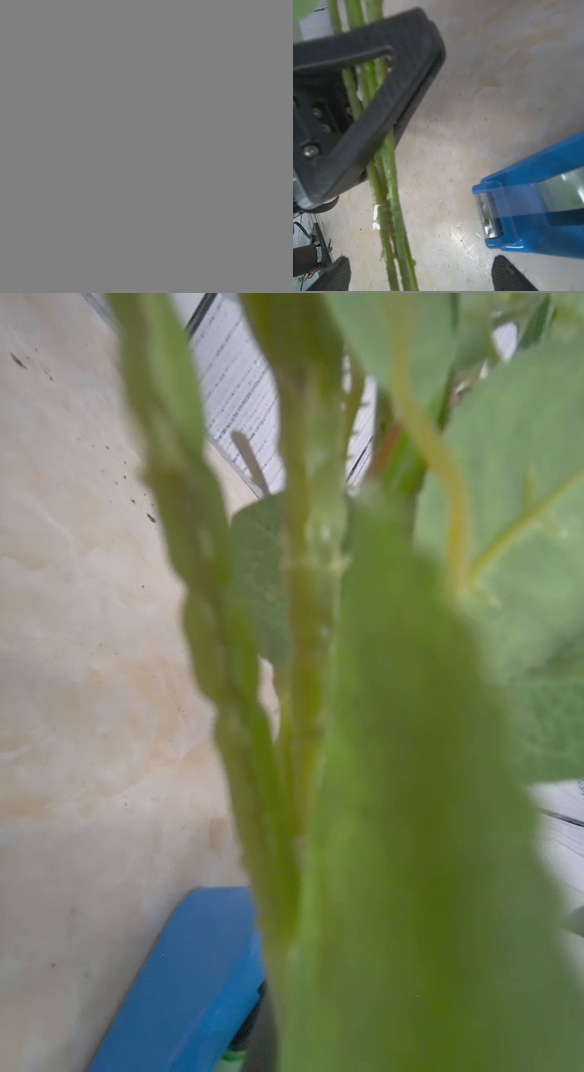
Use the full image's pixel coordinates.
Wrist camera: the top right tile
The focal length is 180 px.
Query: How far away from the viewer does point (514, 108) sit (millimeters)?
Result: It's roughly 146 mm from the lens.
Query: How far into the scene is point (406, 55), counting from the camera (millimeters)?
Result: Point (406, 55) sits about 62 mm away.
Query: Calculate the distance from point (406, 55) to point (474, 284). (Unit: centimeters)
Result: roughly 17.5 cm
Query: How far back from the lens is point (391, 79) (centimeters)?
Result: It's about 6.3 cm away.
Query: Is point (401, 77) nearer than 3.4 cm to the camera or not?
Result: no
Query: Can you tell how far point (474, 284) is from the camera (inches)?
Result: Point (474, 284) sits about 6.0 in away.
